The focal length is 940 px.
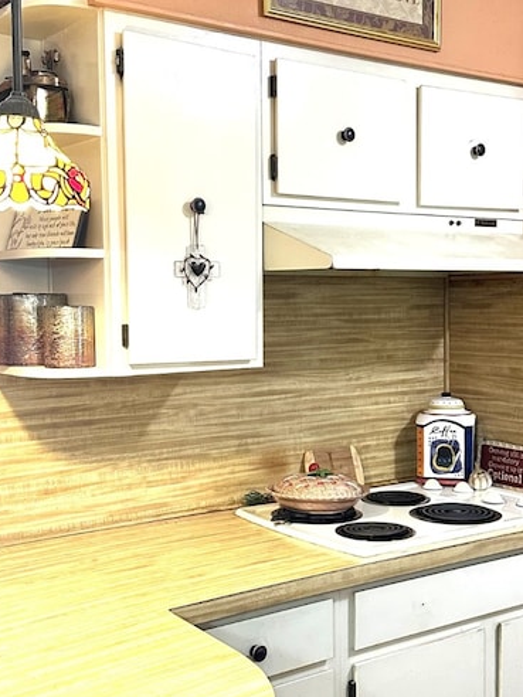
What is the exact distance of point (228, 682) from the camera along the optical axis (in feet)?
4.76

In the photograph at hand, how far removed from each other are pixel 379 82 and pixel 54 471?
1268 millimetres

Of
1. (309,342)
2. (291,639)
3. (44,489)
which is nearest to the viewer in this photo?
(291,639)

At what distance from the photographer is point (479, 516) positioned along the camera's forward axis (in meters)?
2.40

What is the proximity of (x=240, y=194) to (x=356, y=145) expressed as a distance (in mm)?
374

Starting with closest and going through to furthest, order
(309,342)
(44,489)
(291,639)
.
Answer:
(291,639) < (44,489) < (309,342)

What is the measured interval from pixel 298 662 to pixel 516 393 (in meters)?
1.18

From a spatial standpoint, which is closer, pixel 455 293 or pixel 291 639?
pixel 291 639

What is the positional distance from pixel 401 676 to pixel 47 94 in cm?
151

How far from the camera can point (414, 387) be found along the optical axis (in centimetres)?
295

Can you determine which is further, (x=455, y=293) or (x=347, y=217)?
(x=455, y=293)

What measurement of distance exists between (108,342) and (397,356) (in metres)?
1.13

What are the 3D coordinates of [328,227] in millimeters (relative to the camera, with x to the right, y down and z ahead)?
(166, -301, 2348)

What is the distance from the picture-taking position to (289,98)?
2271 millimetres

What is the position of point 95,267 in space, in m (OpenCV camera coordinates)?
(-0.36, -0.18, 2.09)

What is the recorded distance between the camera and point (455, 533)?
2.24 m

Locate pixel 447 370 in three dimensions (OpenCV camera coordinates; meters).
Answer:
(0.60, 0.07, 3.01)

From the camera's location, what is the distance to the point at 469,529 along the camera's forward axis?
89.8 inches

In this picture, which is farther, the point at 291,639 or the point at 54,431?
the point at 54,431

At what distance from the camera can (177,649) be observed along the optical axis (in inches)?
62.6

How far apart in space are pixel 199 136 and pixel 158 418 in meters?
0.74

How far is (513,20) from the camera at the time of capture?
2655 millimetres

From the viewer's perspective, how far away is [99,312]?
6.82 feet
